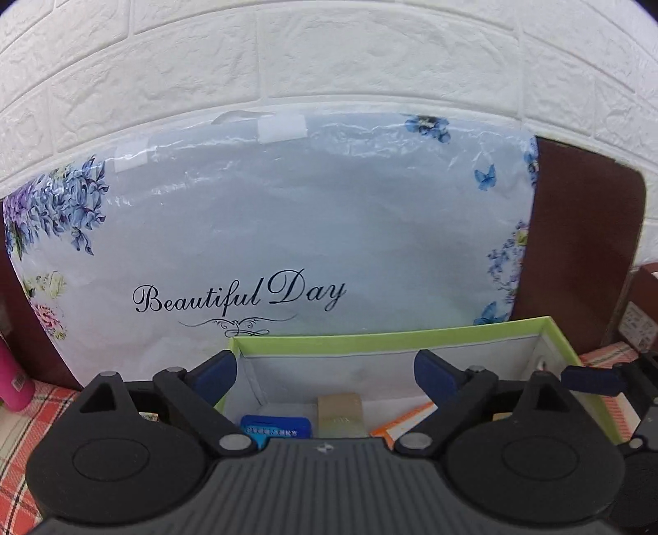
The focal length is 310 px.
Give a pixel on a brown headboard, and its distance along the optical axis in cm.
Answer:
(580,247), 21.7 cm

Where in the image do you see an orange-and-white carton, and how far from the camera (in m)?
[405,420], 0.235 m

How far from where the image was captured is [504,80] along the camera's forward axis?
0.169 meters

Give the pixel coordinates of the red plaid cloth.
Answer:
(25, 445)

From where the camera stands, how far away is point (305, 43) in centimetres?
15.9

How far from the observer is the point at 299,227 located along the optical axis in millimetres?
199

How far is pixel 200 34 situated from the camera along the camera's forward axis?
14.8cm

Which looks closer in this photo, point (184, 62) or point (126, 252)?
point (184, 62)

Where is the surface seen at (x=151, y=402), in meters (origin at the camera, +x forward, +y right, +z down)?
(0.081, -0.056, 0.040)

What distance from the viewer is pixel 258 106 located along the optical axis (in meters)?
0.179

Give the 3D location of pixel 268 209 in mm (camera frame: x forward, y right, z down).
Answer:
(192, -36, -45)

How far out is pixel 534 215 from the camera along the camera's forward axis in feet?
0.661

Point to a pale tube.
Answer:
(340, 414)

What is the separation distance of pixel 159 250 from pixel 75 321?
0.143 meters

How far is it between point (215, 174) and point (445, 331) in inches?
7.99

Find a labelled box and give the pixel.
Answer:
[638,325]

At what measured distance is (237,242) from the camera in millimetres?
201

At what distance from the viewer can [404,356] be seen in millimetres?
237

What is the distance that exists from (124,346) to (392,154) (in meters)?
0.283

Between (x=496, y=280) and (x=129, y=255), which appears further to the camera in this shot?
(x=496, y=280)

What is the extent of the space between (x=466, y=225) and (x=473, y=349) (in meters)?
0.106

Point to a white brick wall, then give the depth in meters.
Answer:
[329,54], 0.164 meters

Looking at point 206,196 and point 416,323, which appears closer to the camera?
point 206,196
